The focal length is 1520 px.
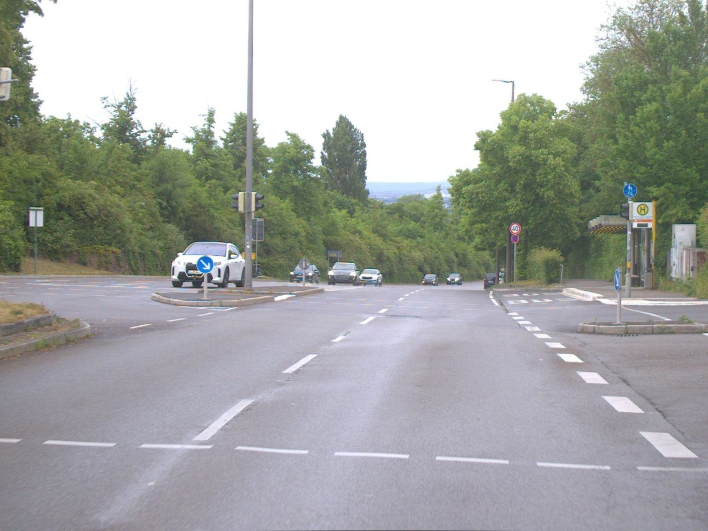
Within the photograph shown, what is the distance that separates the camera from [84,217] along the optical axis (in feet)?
245

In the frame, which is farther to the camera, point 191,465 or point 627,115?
point 627,115

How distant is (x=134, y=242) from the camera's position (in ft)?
252

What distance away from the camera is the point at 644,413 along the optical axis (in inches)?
589

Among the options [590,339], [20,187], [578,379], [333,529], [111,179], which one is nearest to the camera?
[333,529]

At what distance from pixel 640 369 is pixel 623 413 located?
16.7 ft

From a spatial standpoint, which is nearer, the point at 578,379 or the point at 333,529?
the point at 333,529

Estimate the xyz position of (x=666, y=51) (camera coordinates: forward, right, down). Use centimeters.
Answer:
(5797, 1197, -813)

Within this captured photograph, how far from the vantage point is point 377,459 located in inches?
441

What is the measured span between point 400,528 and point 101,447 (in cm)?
386

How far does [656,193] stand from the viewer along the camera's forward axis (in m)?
56.3

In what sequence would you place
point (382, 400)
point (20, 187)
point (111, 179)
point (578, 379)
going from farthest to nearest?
point (111, 179)
point (20, 187)
point (578, 379)
point (382, 400)

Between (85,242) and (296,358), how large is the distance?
5573 cm

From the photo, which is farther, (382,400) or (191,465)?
(382,400)

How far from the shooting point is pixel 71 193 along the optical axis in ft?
245

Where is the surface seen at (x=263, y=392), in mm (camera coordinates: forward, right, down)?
(15654, -932, 1296)

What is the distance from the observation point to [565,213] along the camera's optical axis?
79496 millimetres

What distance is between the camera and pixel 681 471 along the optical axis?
11082 millimetres

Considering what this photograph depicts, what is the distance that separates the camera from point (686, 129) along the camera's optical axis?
54.1m

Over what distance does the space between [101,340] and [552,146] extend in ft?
196

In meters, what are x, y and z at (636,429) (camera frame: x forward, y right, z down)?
(13.59, 2.53, 1.46)

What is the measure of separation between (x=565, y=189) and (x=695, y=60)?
71.4 feet

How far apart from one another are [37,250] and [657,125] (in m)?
26.1
